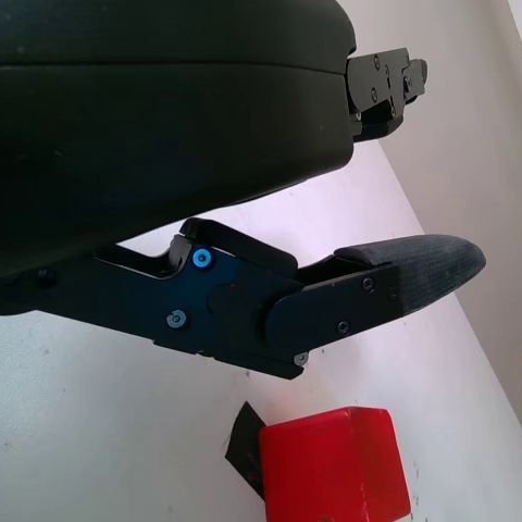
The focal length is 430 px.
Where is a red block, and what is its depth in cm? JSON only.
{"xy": [331, 464], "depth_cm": 16.8}
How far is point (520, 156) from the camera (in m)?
0.633
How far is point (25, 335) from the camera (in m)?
0.128
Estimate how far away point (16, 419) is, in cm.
11.8
